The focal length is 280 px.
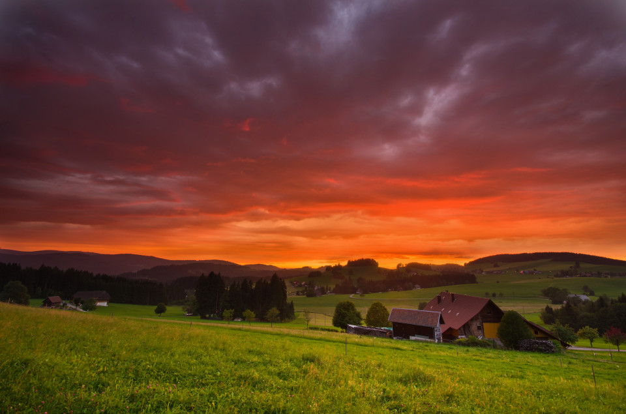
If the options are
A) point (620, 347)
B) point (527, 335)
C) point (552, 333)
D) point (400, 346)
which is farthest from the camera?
point (620, 347)

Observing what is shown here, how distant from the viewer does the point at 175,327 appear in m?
20.5

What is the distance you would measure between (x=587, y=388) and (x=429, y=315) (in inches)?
1764

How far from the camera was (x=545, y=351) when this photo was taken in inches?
1518

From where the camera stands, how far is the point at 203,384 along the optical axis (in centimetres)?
876

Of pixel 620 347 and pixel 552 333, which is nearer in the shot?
pixel 552 333

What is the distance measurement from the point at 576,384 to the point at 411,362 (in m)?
7.98

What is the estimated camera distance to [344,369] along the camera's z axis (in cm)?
1109

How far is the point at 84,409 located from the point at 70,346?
21.6 ft

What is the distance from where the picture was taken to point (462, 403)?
29.6ft

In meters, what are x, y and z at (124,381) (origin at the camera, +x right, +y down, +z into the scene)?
(-5.56, 5.15, 8.11)

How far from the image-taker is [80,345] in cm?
1126

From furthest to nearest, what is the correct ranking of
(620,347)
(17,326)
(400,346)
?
(620,347) > (400,346) > (17,326)

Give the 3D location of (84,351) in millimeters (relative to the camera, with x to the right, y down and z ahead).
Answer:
(-8726, 5527, 10516)

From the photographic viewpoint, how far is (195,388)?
8.06 metres

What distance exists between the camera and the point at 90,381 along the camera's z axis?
782 cm

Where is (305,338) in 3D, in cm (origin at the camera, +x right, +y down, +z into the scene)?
(-85, 1501, 3138)

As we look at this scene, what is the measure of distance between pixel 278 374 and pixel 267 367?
31.1 inches

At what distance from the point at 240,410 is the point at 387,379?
6222mm

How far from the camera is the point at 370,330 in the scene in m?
57.0

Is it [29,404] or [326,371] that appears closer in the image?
[29,404]

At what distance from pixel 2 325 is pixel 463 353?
35242 mm

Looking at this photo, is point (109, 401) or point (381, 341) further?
point (381, 341)
